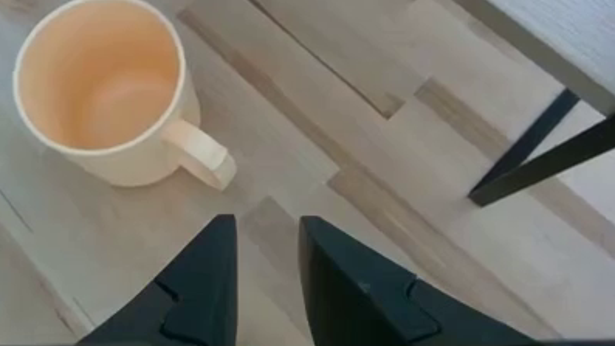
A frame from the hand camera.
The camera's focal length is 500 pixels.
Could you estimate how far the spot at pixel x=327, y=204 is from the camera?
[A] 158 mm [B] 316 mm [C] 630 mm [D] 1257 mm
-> [B] 316 mm
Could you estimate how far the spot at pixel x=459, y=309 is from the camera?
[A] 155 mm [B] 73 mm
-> [B] 73 mm
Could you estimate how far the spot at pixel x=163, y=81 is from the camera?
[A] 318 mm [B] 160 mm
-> [A] 318 mm
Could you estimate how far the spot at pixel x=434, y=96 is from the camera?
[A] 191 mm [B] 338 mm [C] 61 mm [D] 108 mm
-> [B] 338 mm
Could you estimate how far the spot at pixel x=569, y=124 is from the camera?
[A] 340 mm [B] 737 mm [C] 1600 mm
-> [A] 340 mm
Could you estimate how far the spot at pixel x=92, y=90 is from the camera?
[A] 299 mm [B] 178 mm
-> [A] 299 mm
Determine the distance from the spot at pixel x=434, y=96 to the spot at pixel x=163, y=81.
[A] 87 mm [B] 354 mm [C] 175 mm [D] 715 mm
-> [C] 175 mm
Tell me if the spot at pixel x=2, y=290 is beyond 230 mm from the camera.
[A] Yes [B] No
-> [A] Yes
